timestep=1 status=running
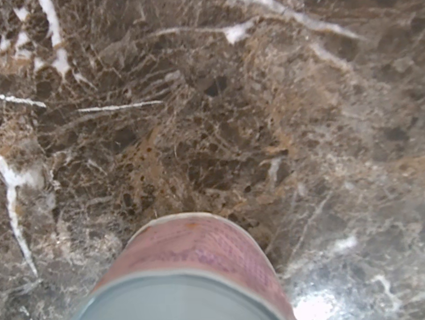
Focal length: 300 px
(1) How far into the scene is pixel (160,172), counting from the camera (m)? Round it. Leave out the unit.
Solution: 0.13
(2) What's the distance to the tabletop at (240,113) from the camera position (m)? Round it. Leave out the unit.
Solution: 0.13
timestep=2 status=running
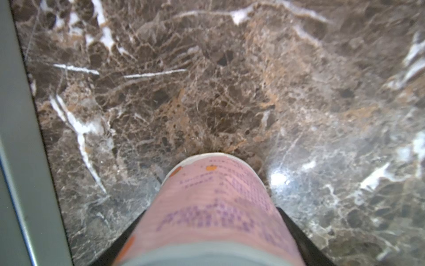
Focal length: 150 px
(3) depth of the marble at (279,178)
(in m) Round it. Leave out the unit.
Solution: 0.10
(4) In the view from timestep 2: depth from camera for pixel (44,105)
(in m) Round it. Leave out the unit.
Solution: 0.10
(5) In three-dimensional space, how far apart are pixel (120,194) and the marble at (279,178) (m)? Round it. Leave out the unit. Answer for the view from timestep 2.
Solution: 0.11
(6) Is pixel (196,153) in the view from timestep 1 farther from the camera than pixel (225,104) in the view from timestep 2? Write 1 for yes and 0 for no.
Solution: 1
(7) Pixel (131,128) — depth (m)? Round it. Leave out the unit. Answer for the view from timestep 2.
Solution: 0.10
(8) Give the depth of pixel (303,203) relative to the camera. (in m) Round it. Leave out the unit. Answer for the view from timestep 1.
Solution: 0.13
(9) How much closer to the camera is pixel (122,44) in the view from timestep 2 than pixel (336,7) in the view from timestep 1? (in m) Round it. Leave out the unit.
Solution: 0.04
